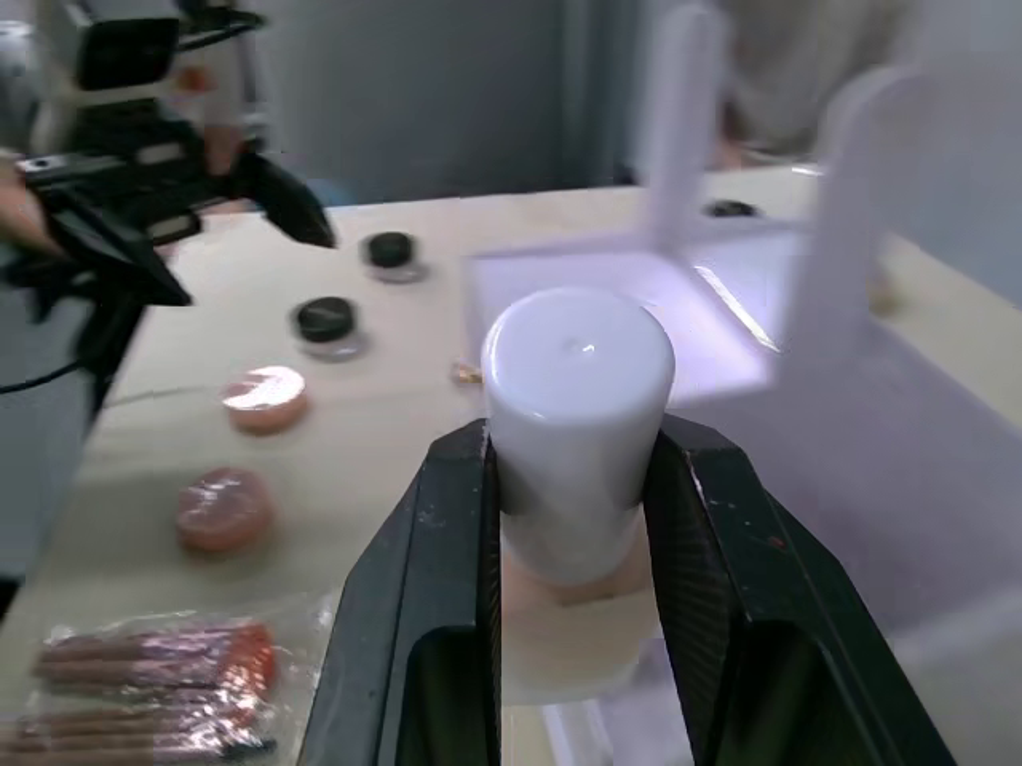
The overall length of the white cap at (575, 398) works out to 5 cm.
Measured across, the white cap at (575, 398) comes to 2 cm.
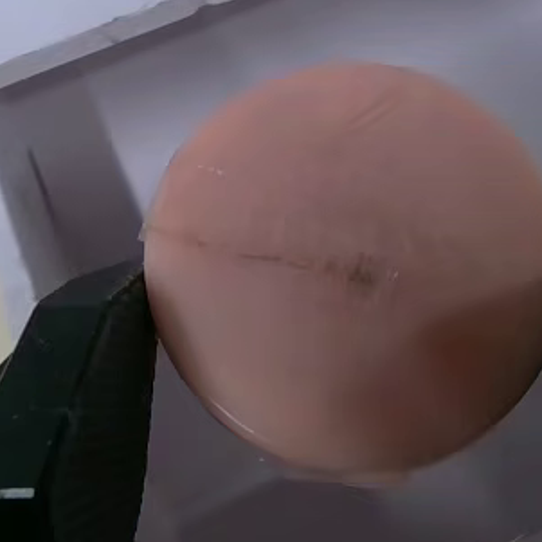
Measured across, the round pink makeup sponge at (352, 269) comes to 6 cm.
